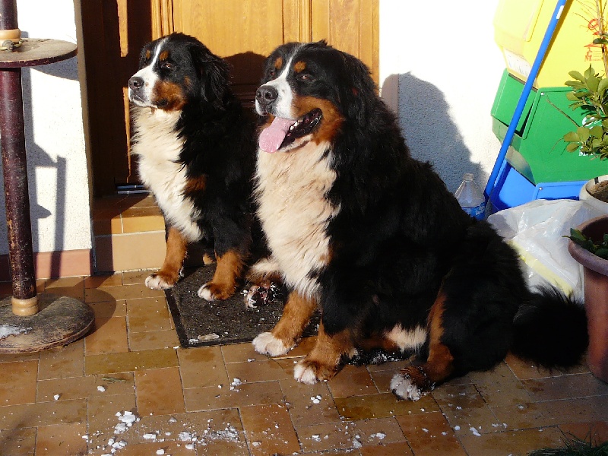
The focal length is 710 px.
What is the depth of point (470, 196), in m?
3.828
